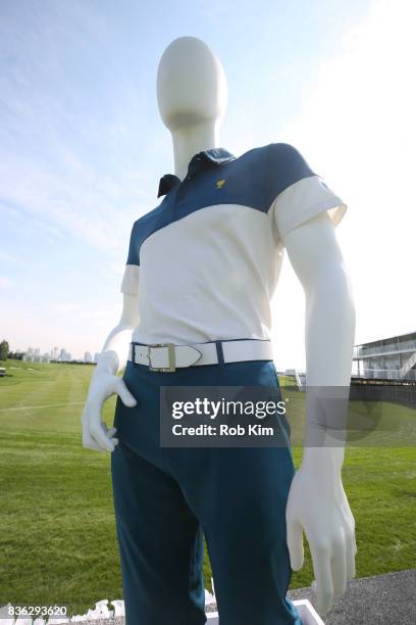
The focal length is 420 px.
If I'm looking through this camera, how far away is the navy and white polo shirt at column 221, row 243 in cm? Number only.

92.4

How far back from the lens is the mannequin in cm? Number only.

78.6

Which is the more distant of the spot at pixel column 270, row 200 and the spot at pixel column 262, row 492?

spot at pixel column 270, row 200

